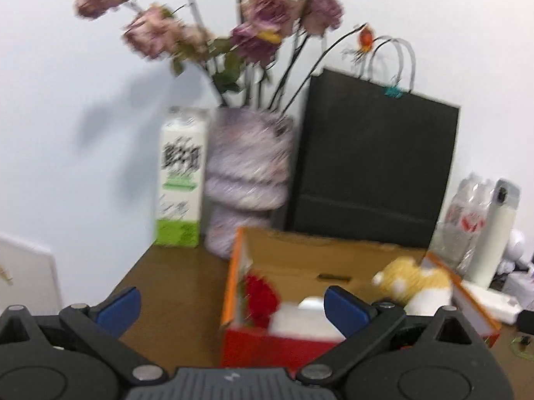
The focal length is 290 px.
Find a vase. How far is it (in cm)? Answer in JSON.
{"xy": [249, 144], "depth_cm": 40.3}
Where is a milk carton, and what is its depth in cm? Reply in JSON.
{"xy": [185, 130], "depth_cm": 43.4}
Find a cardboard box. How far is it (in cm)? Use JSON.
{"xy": [301, 264], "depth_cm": 44.4}
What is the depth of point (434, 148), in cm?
37.5
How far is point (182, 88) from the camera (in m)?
0.513
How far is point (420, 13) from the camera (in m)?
0.385
